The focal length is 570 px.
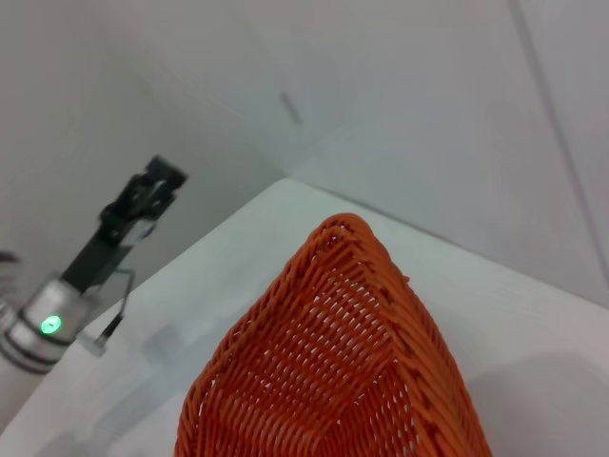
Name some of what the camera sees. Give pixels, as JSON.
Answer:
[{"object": "basket", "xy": [339, 371]}]

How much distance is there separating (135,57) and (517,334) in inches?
31.29

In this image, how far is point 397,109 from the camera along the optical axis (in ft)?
1.591

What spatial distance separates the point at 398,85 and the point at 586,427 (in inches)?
10.97

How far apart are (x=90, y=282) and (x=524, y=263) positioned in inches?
14.77

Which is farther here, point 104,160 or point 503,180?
point 104,160

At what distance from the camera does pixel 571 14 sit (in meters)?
0.279

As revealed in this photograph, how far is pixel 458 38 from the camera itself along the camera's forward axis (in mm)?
360

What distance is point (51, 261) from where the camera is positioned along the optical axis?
975 mm

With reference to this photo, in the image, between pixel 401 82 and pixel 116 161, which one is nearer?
pixel 401 82

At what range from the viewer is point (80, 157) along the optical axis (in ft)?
3.178

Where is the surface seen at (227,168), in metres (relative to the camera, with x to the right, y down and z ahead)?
(-0.150, -0.110, 1.037)

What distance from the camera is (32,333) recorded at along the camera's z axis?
0.485m

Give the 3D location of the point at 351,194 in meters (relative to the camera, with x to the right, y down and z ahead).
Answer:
(0.051, -0.044, 0.717)

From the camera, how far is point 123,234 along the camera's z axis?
0.511 meters

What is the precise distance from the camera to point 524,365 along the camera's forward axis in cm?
43.4

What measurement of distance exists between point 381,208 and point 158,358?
1.039 feet

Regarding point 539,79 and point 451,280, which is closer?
point 539,79
